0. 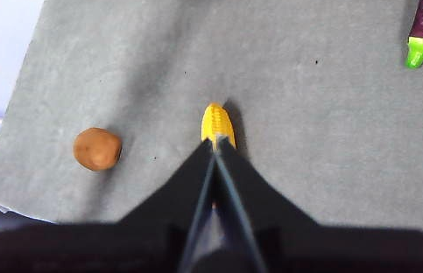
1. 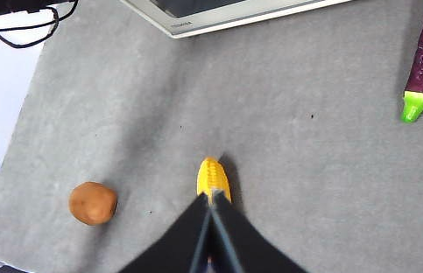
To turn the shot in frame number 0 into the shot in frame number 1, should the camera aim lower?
No
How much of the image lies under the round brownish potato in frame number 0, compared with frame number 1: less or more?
More
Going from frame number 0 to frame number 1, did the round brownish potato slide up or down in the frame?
Down
